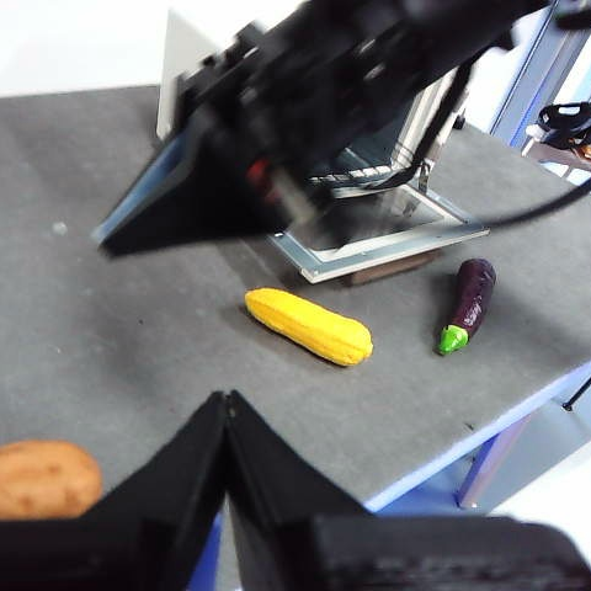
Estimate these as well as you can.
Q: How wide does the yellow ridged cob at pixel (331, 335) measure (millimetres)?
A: My estimate is 42 mm.
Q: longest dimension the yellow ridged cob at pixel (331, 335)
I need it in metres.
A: It's 0.133 m long.
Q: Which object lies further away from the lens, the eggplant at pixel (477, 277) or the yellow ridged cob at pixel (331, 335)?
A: Looks like the eggplant.
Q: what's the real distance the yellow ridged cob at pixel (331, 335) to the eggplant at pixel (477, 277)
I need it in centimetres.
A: ~22.8 cm
